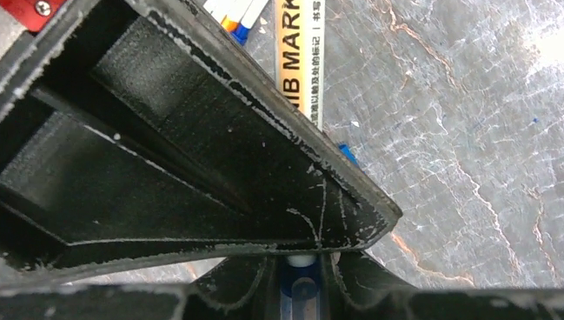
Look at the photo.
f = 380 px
real distance the spot at (235, 250) to the spot at (217, 97): 1.5 inches
depth order the spot at (63, 77) vs the spot at (235, 250) - farther: the spot at (235, 250)
camera range to the spot at (177, 87): 3.1 inches
